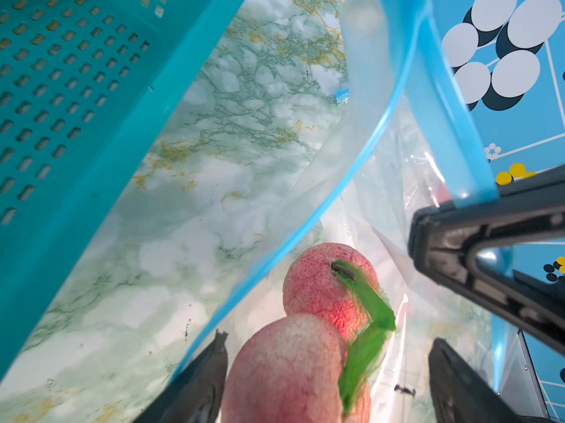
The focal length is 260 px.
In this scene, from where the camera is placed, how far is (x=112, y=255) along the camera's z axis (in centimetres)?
21.1

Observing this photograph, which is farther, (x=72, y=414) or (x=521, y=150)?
(x=521, y=150)

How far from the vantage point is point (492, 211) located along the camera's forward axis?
0.06 metres

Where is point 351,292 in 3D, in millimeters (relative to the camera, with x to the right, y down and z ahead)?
(42, 44, 148)

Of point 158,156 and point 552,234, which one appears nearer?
point 552,234

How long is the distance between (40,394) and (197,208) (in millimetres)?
140

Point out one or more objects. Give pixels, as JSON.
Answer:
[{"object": "zip-top bag", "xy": [390, 180]}]

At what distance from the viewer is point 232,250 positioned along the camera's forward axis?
0.25 metres

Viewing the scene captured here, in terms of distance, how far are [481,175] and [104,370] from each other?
243 mm

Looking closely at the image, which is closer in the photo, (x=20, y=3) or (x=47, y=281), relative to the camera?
(x=47, y=281)

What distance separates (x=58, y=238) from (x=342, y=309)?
12.8 centimetres

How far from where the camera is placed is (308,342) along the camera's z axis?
0.11 metres

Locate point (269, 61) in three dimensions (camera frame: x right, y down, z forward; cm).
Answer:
(-1.3, -16.8, 31.2)

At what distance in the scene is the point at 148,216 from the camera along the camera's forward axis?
0.23 metres

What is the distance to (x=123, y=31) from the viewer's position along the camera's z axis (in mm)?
241

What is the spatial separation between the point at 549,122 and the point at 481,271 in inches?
22.97

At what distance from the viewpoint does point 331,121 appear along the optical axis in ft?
1.13

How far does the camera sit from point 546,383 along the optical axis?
0.51m
